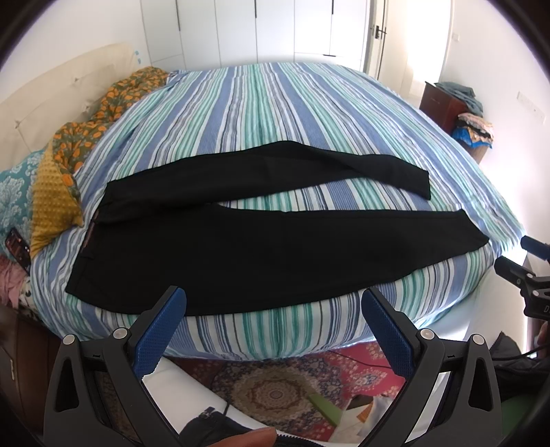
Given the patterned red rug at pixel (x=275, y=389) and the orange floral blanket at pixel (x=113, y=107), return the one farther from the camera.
It would be the orange floral blanket.

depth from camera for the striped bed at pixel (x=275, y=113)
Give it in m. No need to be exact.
Depth: 0.70m.

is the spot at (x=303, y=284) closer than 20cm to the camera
No

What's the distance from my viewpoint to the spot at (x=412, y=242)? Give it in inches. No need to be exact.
That's 13in.

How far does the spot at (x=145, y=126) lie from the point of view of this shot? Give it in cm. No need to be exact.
Roughly 68cm from the viewpoint.

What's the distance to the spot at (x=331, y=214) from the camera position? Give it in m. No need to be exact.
I'd say 0.40m.

